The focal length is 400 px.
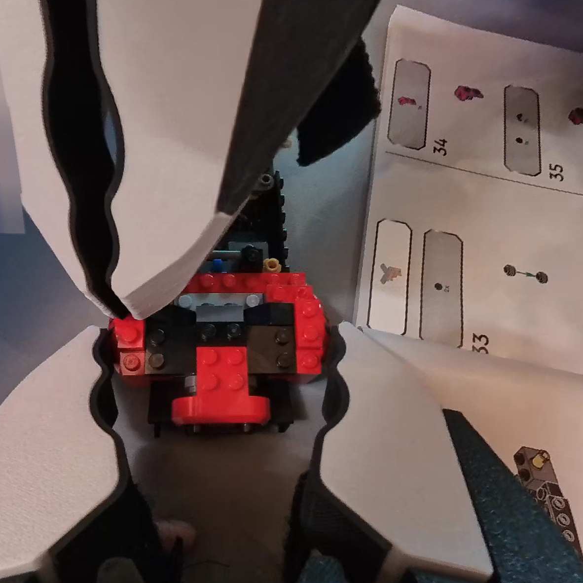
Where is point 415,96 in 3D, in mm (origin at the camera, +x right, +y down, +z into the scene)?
(55, -91, 225)

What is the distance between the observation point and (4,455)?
0.215 feet

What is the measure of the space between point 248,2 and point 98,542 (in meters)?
0.085

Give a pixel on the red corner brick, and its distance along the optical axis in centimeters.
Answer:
[130, 334], 11.6 centimeters

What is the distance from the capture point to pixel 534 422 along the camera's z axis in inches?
5.73

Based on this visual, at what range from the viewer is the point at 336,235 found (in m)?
0.181

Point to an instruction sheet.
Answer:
(491,186)

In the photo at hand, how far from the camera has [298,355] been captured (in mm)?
128

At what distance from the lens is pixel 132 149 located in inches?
2.93

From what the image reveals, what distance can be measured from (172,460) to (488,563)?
0.318ft

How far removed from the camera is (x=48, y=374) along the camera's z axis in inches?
3.53

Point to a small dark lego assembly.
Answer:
[547, 493]

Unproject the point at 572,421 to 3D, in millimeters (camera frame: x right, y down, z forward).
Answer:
(93, 47, 150)

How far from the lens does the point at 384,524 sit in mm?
64

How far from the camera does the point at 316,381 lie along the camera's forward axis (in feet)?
0.491

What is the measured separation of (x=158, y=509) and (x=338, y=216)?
0.138 m
